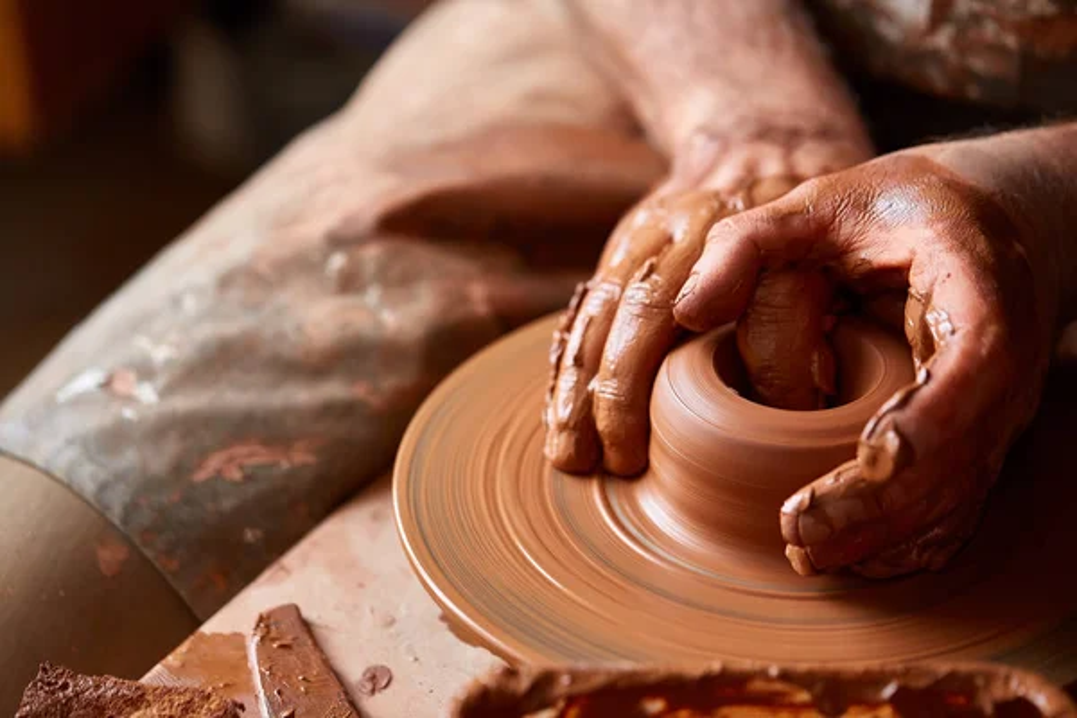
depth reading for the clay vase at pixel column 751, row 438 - 652 millimeters
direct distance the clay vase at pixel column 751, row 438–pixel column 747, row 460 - 8 millimeters
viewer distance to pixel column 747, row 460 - 654 millimeters
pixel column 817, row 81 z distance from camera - 883 millimeters
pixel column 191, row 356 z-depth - 832 millimeters
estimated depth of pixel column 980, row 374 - 617 millimeters
